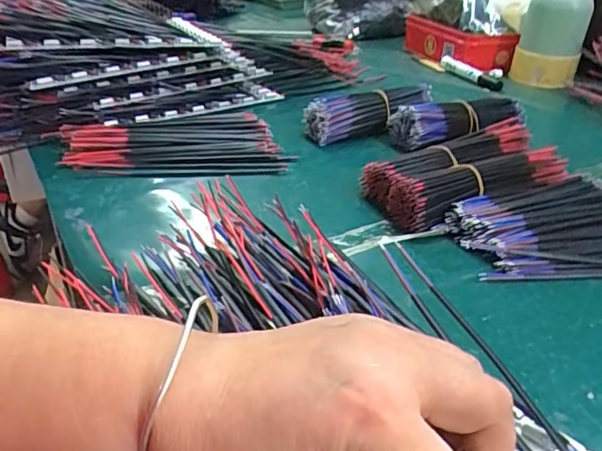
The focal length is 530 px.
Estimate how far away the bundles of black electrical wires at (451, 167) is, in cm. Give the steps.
Opposite edges: (372, 204), (553, 146)
Actual size ≈ 17.3 cm
Size in the image = √((553 - 372)² + (204 - 146)²) = 190 px
Depth = focal length × actual size / size in the image = 530 × 17.3 / 190 = 48.3 cm
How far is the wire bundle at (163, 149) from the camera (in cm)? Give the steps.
Opposite edges: (59, 164), (295, 158)
Actual size ≈ 23.6 cm
Size in the image = √((295 - 59)² + (164 - 158)²) = 236 px
Depth = focal length × actual size / size in the image = 530 × 23.6 / 236 = 53.0 cm
